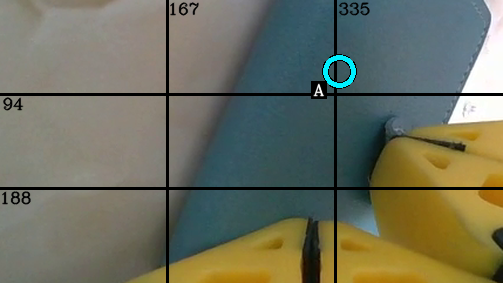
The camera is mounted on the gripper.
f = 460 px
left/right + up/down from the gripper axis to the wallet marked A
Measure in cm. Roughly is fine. right by 1 cm and up by 3 cm
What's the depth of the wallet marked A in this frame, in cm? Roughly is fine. ~9 cm
